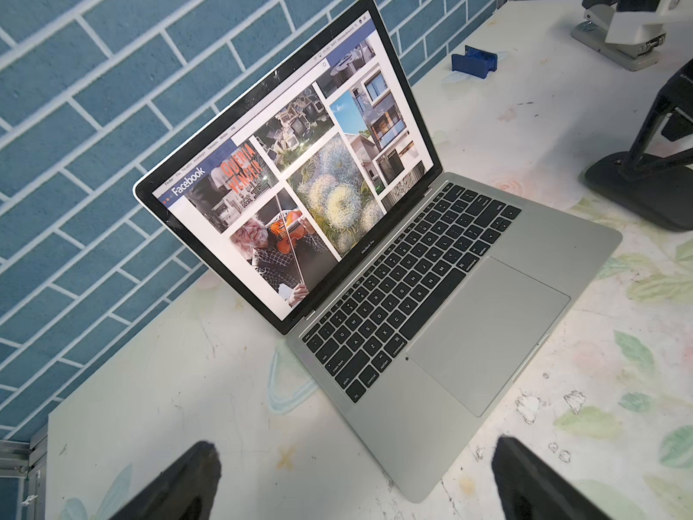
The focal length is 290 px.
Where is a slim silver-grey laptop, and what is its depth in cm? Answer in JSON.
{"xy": [415, 277], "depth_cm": 34.0}
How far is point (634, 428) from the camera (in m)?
0.218
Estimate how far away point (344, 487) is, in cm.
26.2
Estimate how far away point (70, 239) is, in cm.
37.6
